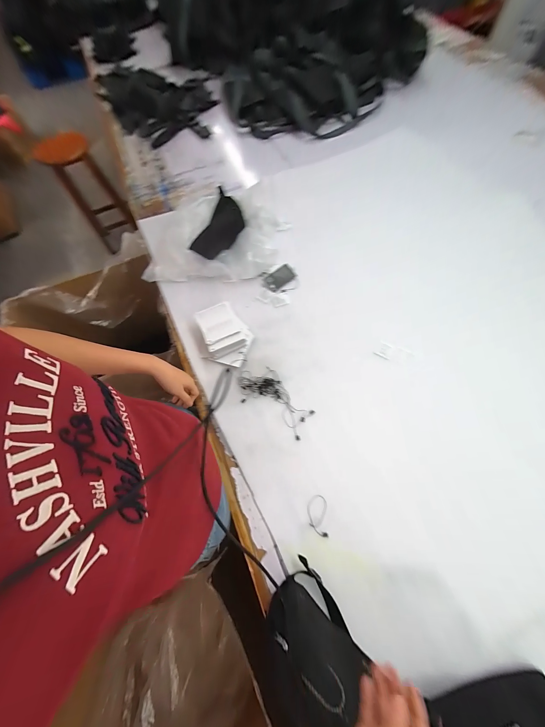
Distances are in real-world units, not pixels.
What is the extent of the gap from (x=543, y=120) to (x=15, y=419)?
5.881ft

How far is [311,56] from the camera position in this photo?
1044mm

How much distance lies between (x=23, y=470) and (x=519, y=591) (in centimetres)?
71.6

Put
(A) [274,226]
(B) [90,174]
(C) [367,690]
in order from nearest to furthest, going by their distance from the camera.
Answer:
1. (C) [367,690]
2. (A) [274,226]
3. (B) [90,174]

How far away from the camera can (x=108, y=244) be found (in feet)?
6.282

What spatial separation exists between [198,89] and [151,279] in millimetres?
1145

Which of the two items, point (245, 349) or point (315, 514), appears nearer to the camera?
point (315, 514)

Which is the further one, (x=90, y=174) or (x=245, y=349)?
(x=90, y=174)

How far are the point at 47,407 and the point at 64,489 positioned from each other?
68 mm

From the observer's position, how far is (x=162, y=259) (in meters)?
0.765

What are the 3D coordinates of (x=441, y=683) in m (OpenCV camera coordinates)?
(0.263, 0.498, 0.391)

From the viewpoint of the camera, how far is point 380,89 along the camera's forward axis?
114.9 cm

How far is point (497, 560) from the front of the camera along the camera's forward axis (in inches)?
17.46

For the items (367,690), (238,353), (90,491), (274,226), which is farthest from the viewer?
(274,226)

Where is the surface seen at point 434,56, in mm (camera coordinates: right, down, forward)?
(713, -1353, 1106)

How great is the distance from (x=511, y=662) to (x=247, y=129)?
1.708 m

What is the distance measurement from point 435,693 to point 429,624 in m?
0.078

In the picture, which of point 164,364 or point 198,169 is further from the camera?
point 198,169

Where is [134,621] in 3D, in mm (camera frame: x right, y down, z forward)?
(-520, 972, 944)

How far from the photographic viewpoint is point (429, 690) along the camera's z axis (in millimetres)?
387

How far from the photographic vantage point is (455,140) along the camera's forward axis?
1.064m

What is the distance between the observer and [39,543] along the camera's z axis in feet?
0.539

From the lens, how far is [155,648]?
0.847m
